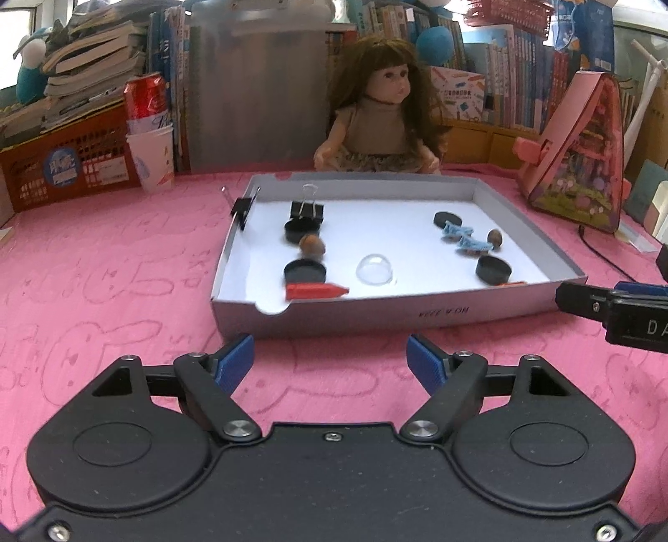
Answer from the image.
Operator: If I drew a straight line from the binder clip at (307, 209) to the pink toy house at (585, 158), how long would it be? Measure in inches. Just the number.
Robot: 16.8
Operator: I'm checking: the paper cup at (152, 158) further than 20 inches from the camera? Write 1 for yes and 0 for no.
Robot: 0
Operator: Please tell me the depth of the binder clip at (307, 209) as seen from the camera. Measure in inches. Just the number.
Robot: 12.3
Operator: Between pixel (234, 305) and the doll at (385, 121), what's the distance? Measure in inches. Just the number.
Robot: 14.1
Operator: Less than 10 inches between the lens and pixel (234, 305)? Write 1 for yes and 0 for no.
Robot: 1
